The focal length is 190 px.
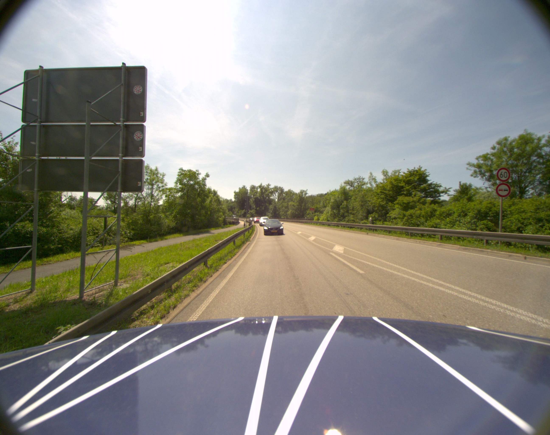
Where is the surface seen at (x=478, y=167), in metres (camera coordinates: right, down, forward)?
(31.59, -8.18, 30.15)

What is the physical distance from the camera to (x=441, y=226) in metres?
12.4

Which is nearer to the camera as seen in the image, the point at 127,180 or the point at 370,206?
the point at 127,180

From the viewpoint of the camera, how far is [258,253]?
30.4 ft

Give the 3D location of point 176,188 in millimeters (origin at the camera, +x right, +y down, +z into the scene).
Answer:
(-11146, -3499, 21520)

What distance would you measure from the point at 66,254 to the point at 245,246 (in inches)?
359

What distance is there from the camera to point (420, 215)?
14183 millimetres

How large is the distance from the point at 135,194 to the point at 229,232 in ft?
53.2

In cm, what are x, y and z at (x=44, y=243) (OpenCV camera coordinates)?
(-1084, 114, 906)

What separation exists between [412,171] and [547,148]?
21.8 m

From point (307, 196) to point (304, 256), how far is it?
58157 mm

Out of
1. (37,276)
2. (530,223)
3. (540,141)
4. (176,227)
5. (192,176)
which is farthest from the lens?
(540,141)

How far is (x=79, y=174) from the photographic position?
144 inches

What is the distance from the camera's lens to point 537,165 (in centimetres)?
2344

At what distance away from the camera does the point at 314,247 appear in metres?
10.5

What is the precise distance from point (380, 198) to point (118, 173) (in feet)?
78.8

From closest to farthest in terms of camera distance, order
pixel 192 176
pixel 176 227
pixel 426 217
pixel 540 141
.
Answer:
pixel 426 217 → pixel 176 227 → pixel 192 176 → pixel 540 141

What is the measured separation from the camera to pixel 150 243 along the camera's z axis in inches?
532

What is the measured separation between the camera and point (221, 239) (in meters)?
13.7

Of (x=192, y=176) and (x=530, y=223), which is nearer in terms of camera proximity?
(x=530, y=223)

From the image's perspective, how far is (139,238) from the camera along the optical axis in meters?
14.7

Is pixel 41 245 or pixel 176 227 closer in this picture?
pixel 41 245

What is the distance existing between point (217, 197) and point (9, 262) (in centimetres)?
2048
